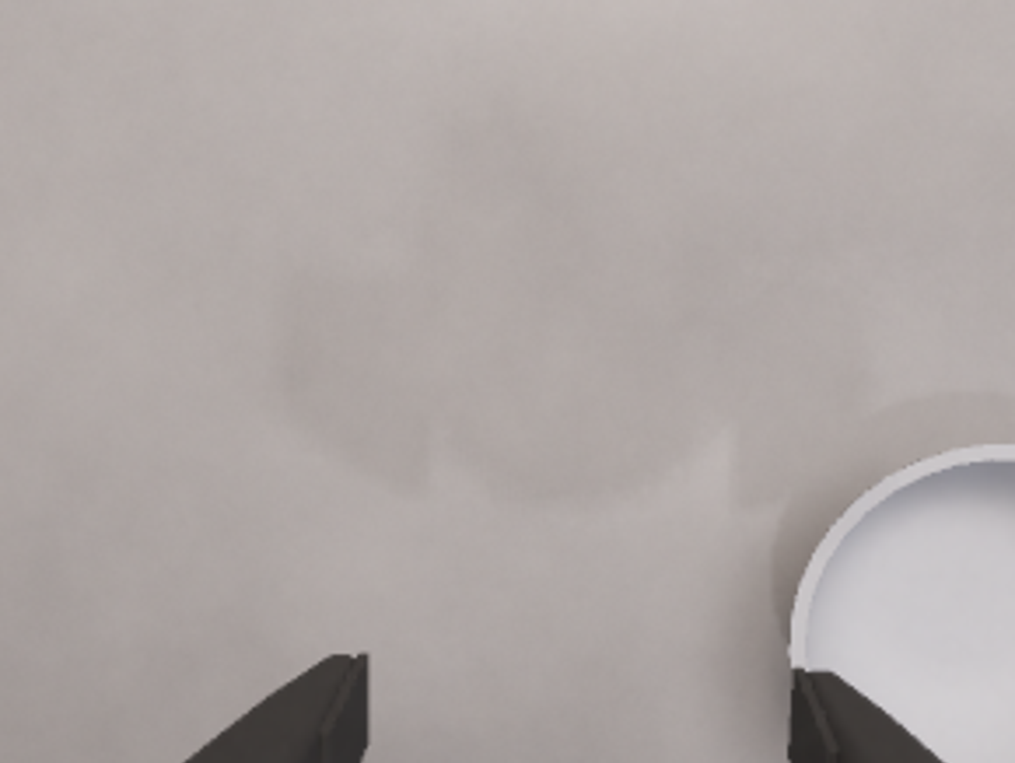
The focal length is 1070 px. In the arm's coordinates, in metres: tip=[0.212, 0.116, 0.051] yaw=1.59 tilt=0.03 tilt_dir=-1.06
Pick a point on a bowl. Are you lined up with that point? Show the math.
Bowl: pixel (1009, 621)
Spot straight below the gripper: (594, 535)
Gap right in the picture ≈ 0.091 m
Gap up in the picture ≈ -0.014 m
Picture right, in the arm's axes = (cos(yaw), sin(yaw)) = (cos(1.59), sin(1.59)) = (-0.019, 1.000)
Picture up, in the arm's axes = (-sin(yaw), cos(yaw)) = (-1.000, -0.019)
Move = gap right × picture right + gap up × picture up = 0.091 × (-0.019, 1.000) + (-0.014) × (-1.000, -0.019) = (0.012, 0.091) m
Target = tip + move = (0.212, 0.116) + (0.012, 0.091) = (0.224, 0.207) m
Distance to move = √(0.012² + 0.091²) = 0.092 m
Lined up (within 0.02 m)? 0.092 ≥ 0.02, so no
